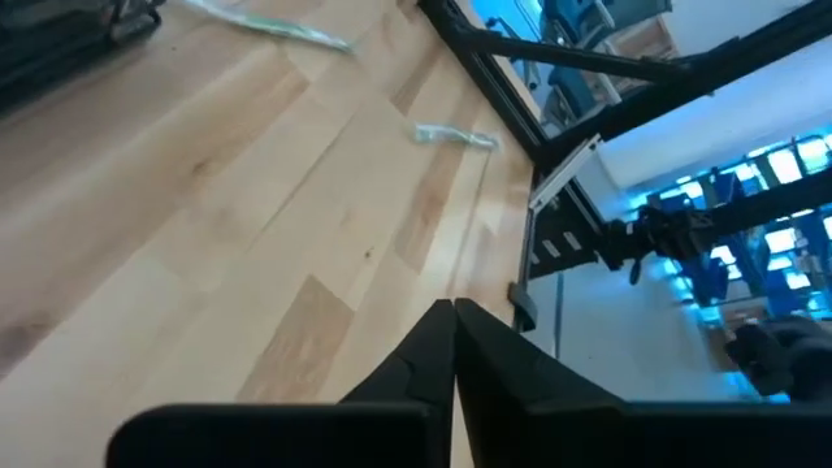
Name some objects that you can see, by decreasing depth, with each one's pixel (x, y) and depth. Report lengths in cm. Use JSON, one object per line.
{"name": "office chair", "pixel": [571, 99], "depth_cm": 243.4}
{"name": "black metal frame", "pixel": [778, 193], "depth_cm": 62.9}
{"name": "black metal frame", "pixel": [676, 83], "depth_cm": 54.5}
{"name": "clear plastic tube", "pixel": [424, 133], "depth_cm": 46.0}
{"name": "clear plastic tube", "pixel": [278, 27], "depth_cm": 34.3}

